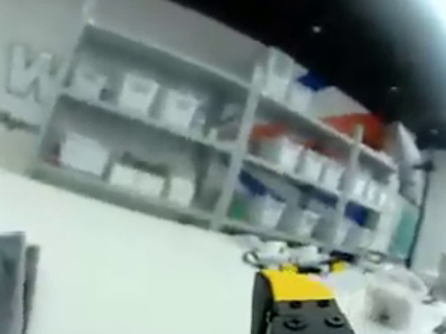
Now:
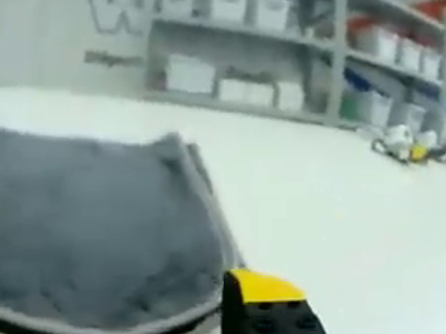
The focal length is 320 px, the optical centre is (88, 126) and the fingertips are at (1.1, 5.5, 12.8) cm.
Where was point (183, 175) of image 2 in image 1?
[13, 277]
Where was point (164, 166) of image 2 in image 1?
[1, 264]
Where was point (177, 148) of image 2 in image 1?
[19, 249]
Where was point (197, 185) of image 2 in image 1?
[18, 291]
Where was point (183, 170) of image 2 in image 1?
[15, 273]
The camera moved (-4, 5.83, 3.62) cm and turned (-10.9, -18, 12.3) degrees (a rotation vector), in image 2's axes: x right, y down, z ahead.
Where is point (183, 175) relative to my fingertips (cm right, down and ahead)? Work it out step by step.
Same point in image 1: (13, 277)
Lens distortion: too large to triangulate
Estimated depth ≈ 31.2 cm
Right of the camera ≈ 9.6 cm
Down from the camera ≈ 4.9 cm
From the fingertips = (right, down, depth) − fingertips = (9.6, 4.9, 31.2) − (1.1, 5.5, 12.8) = (8.5, -0.6, 18.4) cm
If I closed now, would that point be between the fingertips? no
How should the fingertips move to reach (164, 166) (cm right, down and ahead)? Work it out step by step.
Same point in image 1: (1, 264)
Lens distortion: too large to triangulate
Estimated depth ≈ 36.8 cm
Right of the camera ≈ 8.9 cm
Down from the camera ≈ 4.7 cm
From the fingertips = (right, down, depth) − fingertips = (8.9, 4.7, 36.8) − (1.1, 5.5, 12.8) = (7.8, -0.8, 24.0) cm
If I closed now, would that point be between the fingertips? no
